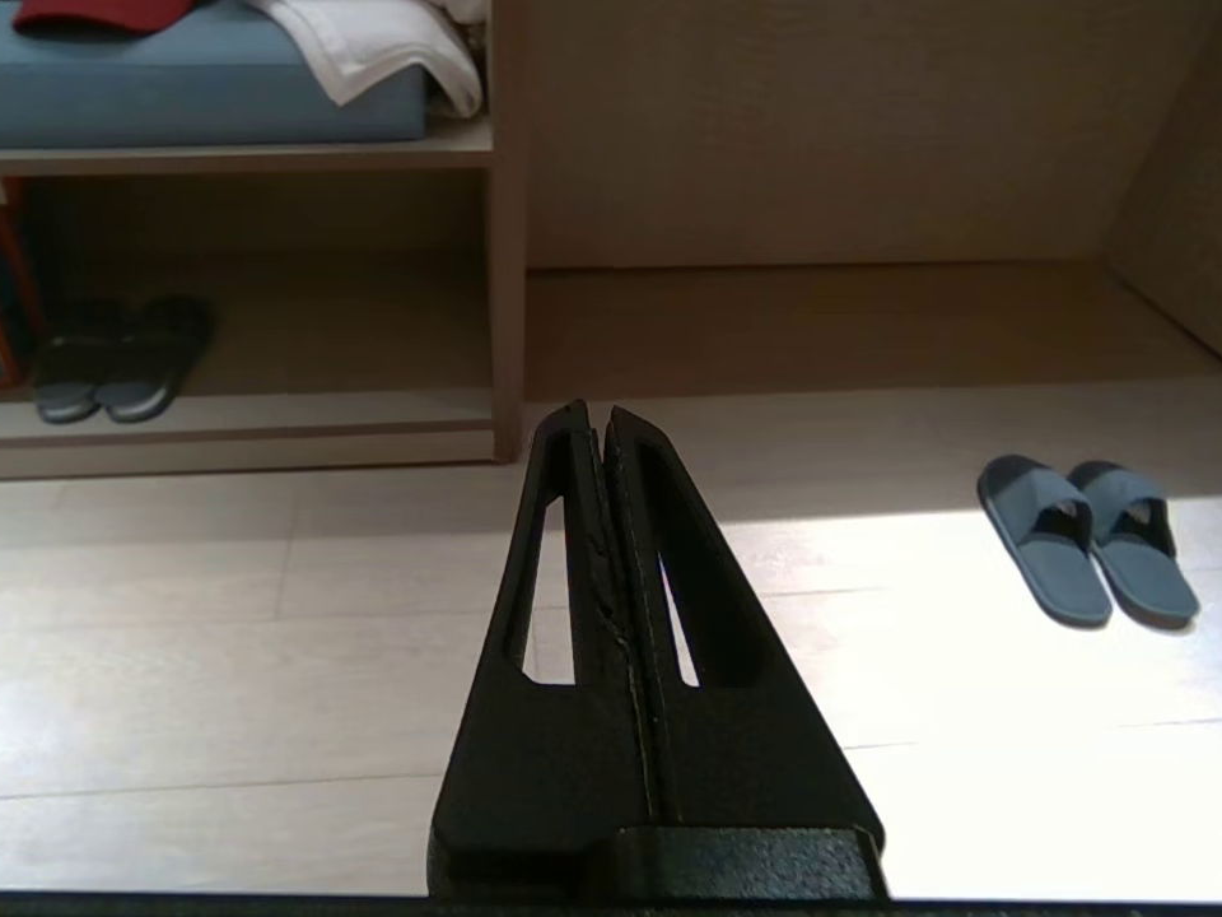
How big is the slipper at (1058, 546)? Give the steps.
True size ≈ 24.9 cm
Endpoints: (1008, 456), (1102, 623)
Apparent size = √((1102 − 1008)² + (623 − 456)²) = 192 px
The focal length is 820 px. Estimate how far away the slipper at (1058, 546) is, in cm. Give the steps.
Distance = focal length × true size / apparent size = 820 × 24.9 / 192 = 106.3 cm
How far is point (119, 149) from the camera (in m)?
0.838
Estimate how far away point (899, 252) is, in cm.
154.9
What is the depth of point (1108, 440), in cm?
118.5
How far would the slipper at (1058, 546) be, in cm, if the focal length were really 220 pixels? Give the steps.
Distance = focal length × true size / apparent size = 220 × 24.9 / 192 = 28.5 cm
